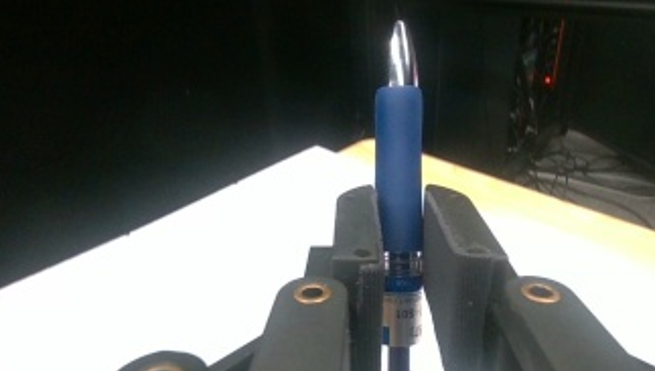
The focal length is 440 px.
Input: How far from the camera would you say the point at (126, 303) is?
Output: approximately 34.5cm
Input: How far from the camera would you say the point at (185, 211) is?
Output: approximately 45.4cm
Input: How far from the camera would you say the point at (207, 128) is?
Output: approximately 96.2cm
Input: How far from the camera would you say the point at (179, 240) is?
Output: approximately 41.3cm
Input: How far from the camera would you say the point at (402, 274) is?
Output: approximately 9.3cm
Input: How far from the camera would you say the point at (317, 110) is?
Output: approximately 122.5cm
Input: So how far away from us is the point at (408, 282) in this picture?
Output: approximately 9.3cm
